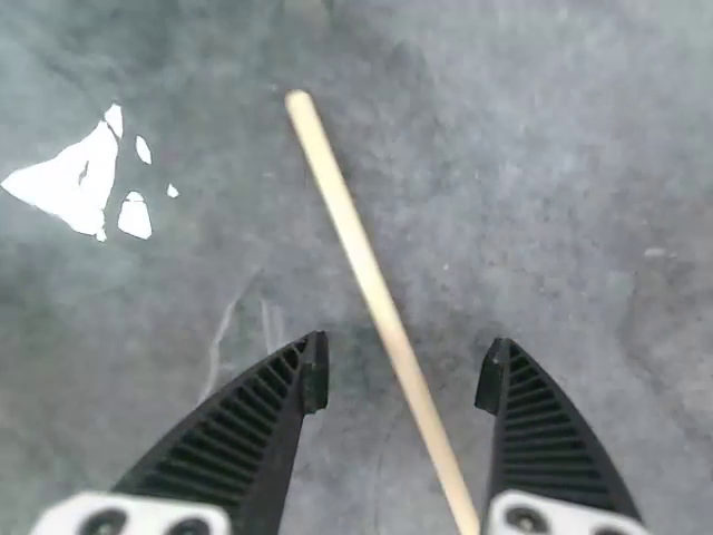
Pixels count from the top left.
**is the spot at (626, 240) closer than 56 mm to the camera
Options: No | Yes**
No

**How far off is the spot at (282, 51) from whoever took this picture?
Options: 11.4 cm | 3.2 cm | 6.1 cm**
11.4 cm

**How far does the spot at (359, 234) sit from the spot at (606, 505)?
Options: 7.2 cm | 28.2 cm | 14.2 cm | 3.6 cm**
7.2 cm

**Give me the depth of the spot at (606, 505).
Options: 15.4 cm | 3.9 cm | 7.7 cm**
7.7 cm

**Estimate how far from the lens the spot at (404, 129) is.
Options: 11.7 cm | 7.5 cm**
11.7 cm

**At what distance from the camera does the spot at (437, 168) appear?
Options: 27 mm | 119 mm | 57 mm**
119 mm

